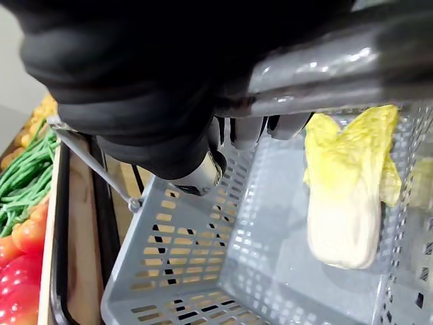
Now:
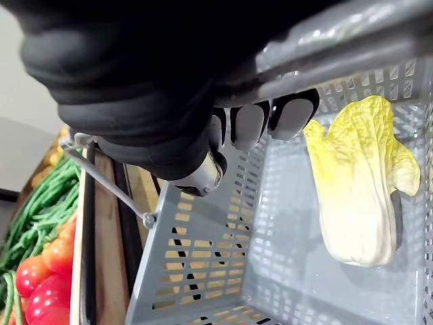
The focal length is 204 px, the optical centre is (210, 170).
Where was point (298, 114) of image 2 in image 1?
moved
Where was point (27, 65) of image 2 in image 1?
on the gripper
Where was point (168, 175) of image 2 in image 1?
on the gripper
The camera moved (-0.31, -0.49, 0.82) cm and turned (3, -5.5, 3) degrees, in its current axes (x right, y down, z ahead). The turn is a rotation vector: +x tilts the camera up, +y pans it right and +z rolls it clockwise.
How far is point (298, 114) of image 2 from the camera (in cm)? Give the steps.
Same point in image 1: it moved, so can't triangulate
Depth ~ 9.7 cm
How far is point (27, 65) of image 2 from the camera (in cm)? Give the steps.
Same point in image 1: it moves with the camera, so can't triangulate
Depth ~ 4.9 cm
